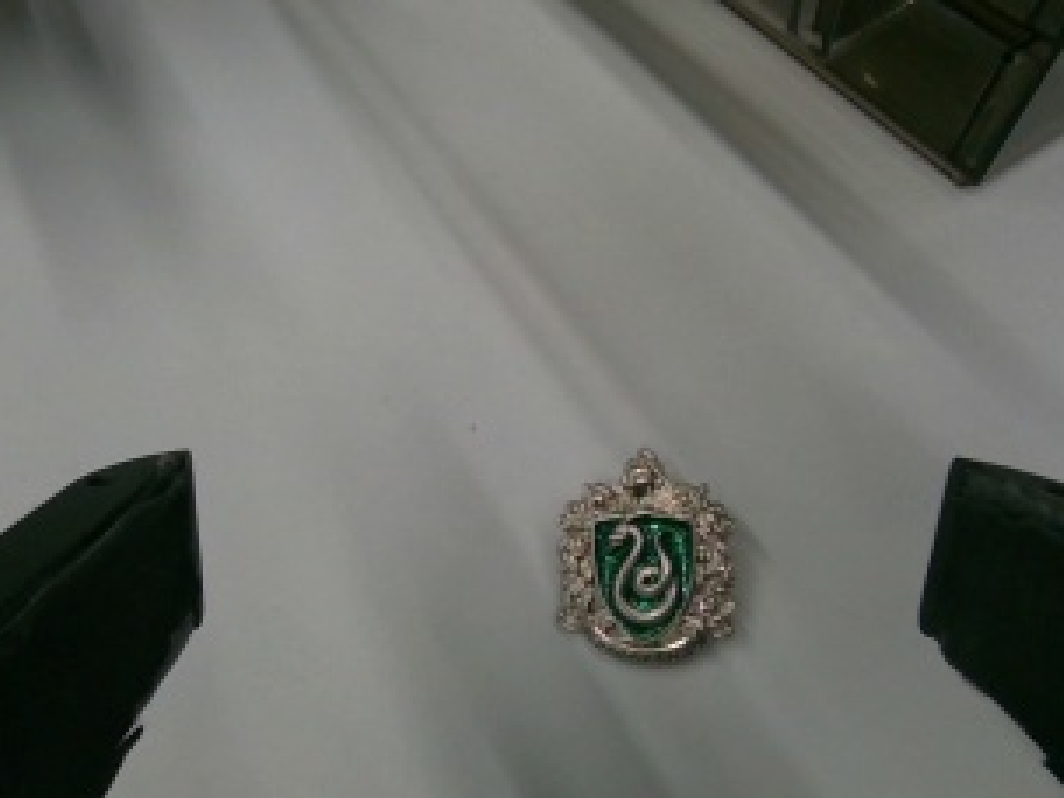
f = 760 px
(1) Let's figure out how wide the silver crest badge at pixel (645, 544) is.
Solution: Something like 3.1 centimetres.
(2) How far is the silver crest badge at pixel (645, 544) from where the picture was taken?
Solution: It's about 14.3 centimetres away.
